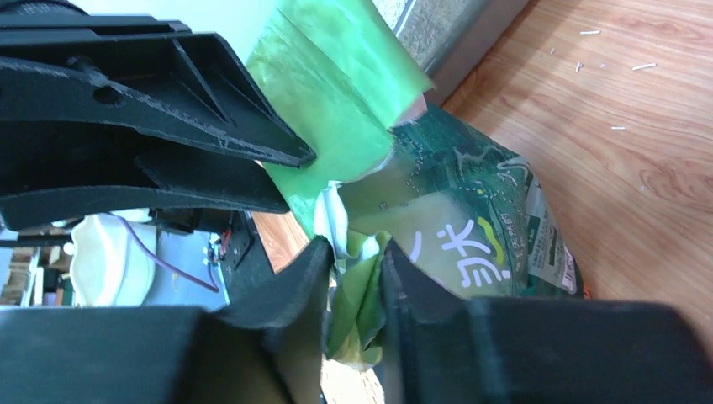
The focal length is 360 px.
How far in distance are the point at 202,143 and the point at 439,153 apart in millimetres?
122

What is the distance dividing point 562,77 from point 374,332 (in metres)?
0.264

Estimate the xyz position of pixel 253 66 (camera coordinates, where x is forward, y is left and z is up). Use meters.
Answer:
(0.192, 0.053, 0.071)

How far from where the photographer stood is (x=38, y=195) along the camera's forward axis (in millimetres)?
147

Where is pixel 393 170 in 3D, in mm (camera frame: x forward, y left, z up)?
(177, -20, 15)

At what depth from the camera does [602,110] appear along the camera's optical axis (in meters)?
0.256

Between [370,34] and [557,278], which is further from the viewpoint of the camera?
[557,278]

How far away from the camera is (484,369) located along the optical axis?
3.5cm

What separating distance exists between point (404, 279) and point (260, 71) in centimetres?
14.2

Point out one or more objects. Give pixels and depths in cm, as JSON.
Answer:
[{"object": "litter box", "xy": [475, 43], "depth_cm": 30.2}]

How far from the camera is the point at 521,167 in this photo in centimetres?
21.2

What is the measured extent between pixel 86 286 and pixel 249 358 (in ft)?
3.579

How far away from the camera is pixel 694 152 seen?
0.706 ft

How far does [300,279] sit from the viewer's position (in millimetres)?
95

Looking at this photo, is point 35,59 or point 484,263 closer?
point 35,59

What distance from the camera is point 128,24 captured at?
0.156m

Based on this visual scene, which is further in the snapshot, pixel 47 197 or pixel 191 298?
pixel 191 298

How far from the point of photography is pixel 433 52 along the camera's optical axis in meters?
0.293
